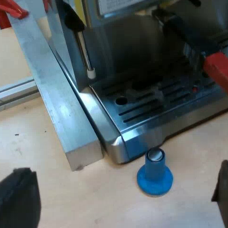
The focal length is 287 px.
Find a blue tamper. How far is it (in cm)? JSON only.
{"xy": [155, 173], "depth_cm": 37.4}
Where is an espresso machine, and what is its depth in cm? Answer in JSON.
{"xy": [155, 62], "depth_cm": 49.6}
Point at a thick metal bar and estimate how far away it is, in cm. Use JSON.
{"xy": [55, 95], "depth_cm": 47.5}
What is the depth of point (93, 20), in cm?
27.4
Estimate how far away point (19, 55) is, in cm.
64.4
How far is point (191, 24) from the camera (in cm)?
48.6
